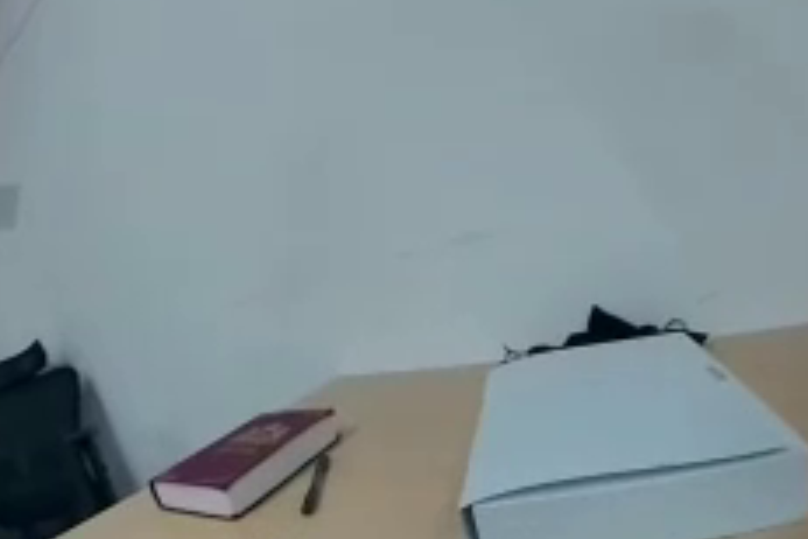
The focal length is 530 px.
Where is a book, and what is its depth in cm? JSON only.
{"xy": [218, 484], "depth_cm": 56.8}
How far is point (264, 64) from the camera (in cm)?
99.2
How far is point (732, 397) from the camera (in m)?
0.384
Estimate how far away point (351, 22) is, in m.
0.867
